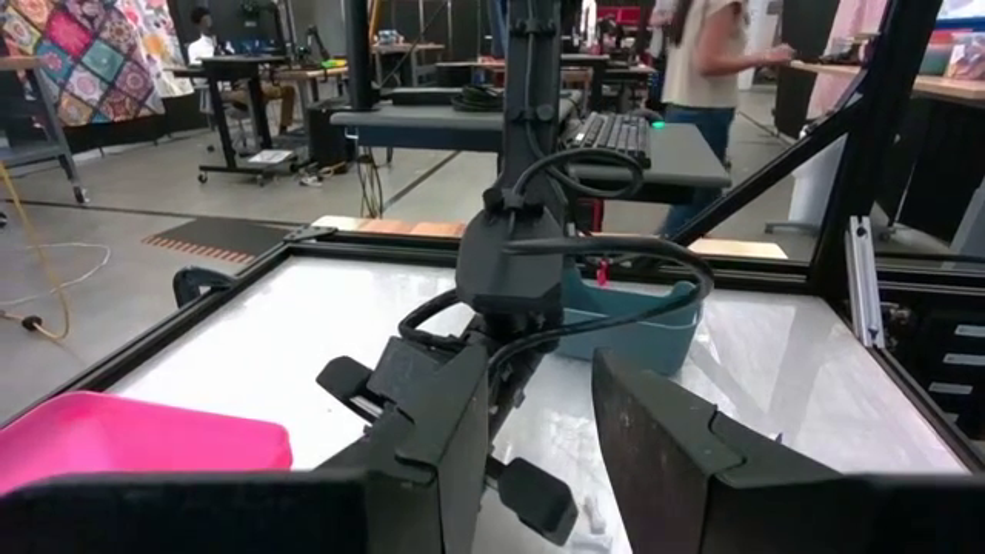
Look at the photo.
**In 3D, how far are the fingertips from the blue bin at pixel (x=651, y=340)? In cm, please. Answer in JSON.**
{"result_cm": 36.5}

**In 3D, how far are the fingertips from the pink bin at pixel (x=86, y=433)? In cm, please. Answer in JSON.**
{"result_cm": 39.6}

